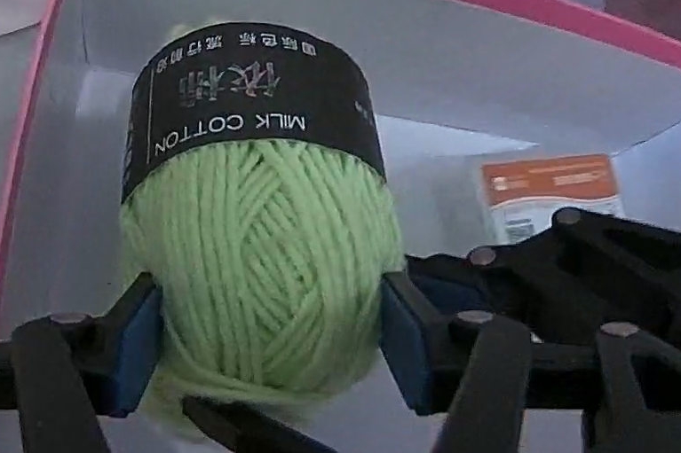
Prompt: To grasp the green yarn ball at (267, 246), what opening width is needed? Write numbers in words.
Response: Five centimetres

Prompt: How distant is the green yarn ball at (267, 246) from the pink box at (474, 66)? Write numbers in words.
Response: Fifteen centimetres

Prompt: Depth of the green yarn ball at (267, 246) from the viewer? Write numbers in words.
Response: Thirteen centimetres

